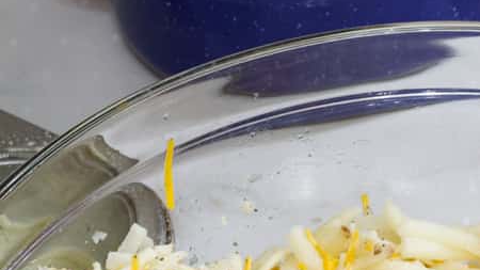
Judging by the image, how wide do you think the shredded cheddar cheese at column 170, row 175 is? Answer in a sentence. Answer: To grasp the shredded cheddar cheese at column 170, row 175, the gripper must open about 0.003 meters.
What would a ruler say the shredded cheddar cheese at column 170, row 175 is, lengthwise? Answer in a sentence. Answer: End to end, the shredded cheddar cheese at column 170, row 175 spans about 0.022 meters.
